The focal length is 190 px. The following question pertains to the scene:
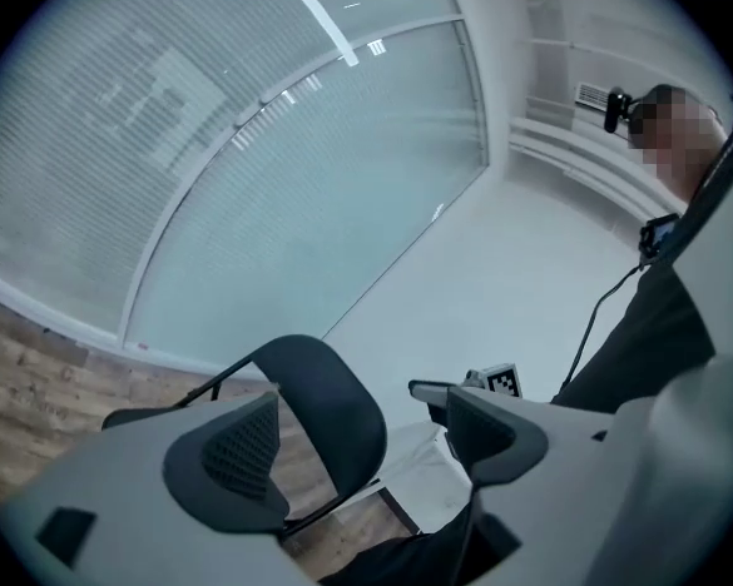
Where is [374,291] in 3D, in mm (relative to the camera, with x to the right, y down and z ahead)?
(54, -14, 1358)

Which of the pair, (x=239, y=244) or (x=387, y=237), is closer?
(x=239, y=244)

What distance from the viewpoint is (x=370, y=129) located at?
69.4cm

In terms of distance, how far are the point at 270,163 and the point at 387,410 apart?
141.7cm

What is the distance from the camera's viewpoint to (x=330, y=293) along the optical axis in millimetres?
1157

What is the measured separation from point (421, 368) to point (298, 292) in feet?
2.84

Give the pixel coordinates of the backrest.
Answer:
(325, 413)

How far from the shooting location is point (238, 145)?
480 millimetres

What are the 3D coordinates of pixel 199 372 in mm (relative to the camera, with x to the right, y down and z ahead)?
(-967, 455, 827)

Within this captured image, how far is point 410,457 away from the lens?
32.78 inches

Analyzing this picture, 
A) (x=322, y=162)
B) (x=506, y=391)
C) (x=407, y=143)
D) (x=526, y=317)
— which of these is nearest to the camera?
(x=506, y=391)

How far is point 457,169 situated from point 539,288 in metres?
0.97

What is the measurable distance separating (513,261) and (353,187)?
111.6 centimetres

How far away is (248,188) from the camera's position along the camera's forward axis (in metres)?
0.59

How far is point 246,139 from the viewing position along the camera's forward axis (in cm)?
48.1

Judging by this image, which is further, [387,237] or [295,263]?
[387,237]

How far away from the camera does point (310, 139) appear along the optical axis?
23.71 inches

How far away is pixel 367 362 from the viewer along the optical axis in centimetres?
122.1
